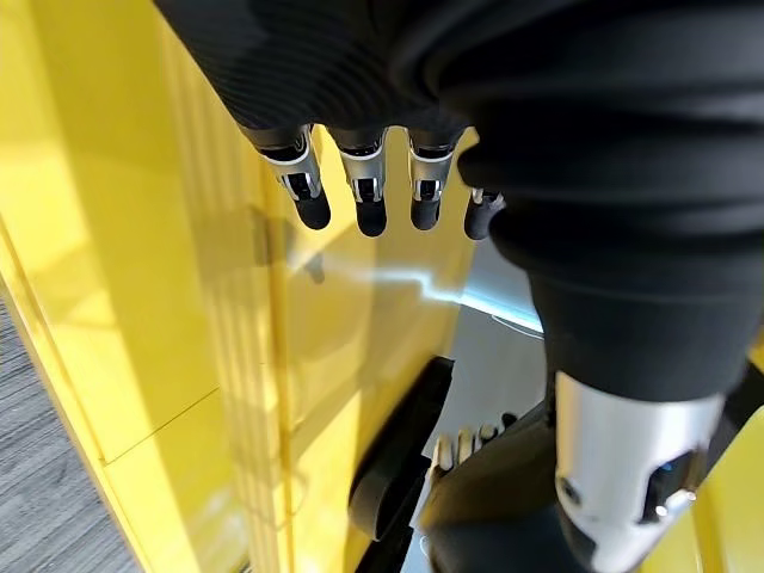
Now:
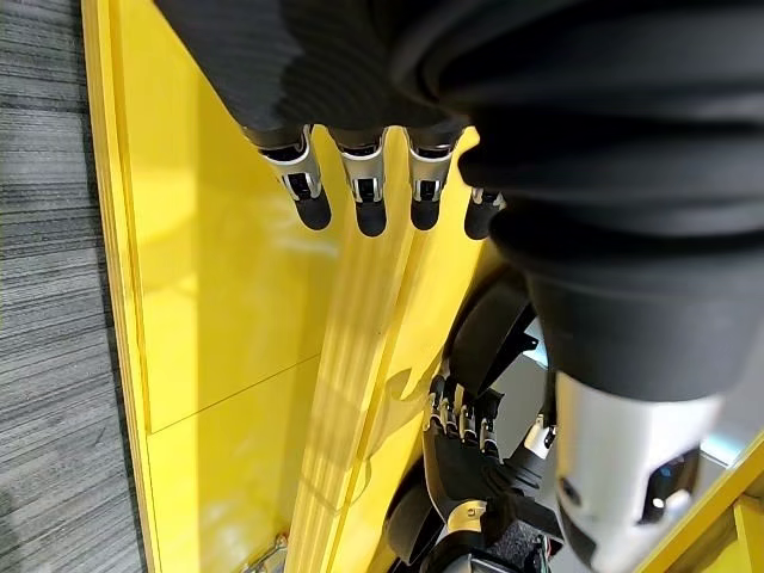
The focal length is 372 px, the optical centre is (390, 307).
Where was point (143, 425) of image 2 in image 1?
[97, 458]
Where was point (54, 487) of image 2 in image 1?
[29, 528]
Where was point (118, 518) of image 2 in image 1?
[107, 541]
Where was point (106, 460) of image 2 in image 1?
[77, 491]
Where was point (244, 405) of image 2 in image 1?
[204, 413]
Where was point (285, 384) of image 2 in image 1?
hidden
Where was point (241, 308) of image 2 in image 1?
[174, 321]
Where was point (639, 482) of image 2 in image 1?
on the gripper
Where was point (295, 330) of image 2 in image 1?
hidden
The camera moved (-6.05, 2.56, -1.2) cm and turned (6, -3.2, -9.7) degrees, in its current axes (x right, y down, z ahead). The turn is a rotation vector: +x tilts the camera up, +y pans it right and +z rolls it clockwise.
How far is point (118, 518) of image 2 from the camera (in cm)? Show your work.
Match in image 1: (107, 541)
Lens distortion: small
With the camera's turn undone = (107, 541) rotated by (-6, 3.2, 9.7) degrees = (82, 535)
Parallax in x = 82 − 118 = -36 px
Pixels from centre = 82 − 390 = -308 px
Depth = (focal length × move right − pixels from centre × move ahead) / parallax = (372 × (-6.05) − (-308) × (-1.2)) / (-36) = (-2250.6 − 369.6) / (-36) = -2620.2 / (-36) = 72.8 cm
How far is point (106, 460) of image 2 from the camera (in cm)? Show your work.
Match in image 1: (77, 491)
Lens distortion: small
With the camera's turn undone = (77, 491) rotated by (-6, 3.2, 9.7) degrees = (67, 476)
Parallax in x = 67 − 106 = -39 px
Pixels from centre = 67 − 390 = -323 px
Depth = (focal length × move right − pixels from centre × move ahead) / parallax = (372 × (-6.05) − (-323) × (-1.2)) / (-39) = (-2250.6 − 387.6) / (-39) = -2638.2 / (-39) = 67.6 cm
